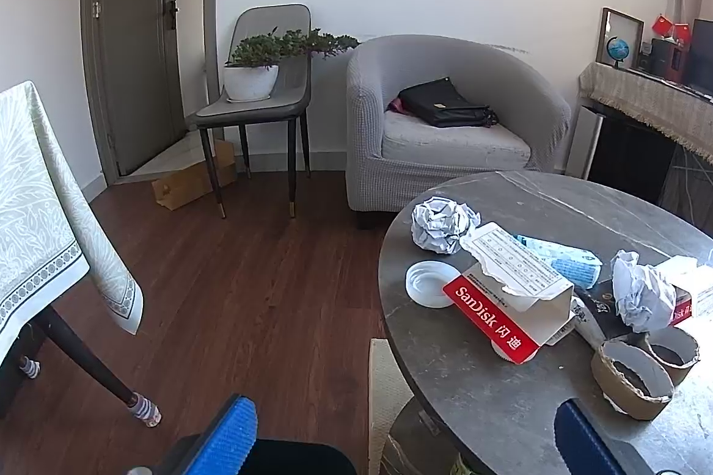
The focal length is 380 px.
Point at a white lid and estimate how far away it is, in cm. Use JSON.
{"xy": [429, 283], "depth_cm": 27.1}
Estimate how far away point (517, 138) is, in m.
1.17
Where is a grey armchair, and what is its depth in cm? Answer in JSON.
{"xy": [449, 127], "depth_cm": 117.6}
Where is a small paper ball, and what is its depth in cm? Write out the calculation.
Position in the image: (440, 225)
Opposite edges: (435, 252), (451, 199)
Span in the image = √((451 - 435)² + (252 - 199)²) = 55 px
Real span ≈ 4.4 cm
Depth = focal length · real span / span in the image = 380 · 4.4 / 55 = 30.4 cm
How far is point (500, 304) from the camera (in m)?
0.23
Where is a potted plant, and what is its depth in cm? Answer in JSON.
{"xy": [259, 66], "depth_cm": 108.6}
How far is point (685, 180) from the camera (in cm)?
134.0
